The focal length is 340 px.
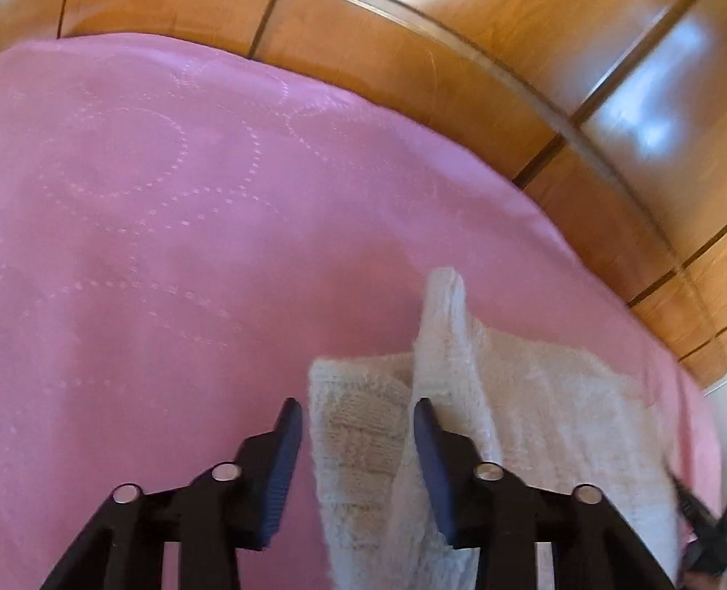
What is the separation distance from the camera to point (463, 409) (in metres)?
0.125

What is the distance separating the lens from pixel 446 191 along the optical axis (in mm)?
319

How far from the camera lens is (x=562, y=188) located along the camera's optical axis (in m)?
0.425

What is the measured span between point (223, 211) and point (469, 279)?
0.182m

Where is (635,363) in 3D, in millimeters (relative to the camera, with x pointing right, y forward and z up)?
(379, 359, -87)

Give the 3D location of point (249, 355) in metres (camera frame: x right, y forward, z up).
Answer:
(-0.050, 0.142, -0.026)

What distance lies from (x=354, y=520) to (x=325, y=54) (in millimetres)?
451

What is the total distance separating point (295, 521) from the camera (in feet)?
0.356

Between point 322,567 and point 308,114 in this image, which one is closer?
point 322,567

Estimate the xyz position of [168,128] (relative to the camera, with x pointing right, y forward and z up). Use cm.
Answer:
(-14.0, 19.9, 12.4)

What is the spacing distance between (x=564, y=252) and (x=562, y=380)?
299mm

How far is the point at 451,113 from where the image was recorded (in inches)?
15.12

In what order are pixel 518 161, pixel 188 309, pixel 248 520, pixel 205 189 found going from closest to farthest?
pixel 248 520
pixel 188 309
pixel 205 189
pixel 518 161

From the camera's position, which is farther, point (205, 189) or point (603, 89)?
point (603, 89)

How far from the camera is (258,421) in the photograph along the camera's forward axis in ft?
0.420

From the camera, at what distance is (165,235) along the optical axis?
154 millimetres

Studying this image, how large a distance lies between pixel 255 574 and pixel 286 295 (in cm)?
12.9

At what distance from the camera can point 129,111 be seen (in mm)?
191

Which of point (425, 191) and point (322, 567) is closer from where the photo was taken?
point (322, 567)

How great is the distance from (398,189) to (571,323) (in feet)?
0.728

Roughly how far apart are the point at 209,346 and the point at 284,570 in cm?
9.7

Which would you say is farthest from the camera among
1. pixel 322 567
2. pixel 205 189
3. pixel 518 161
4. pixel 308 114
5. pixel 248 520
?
pixel 518 161

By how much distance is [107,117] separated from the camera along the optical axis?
0.178 m
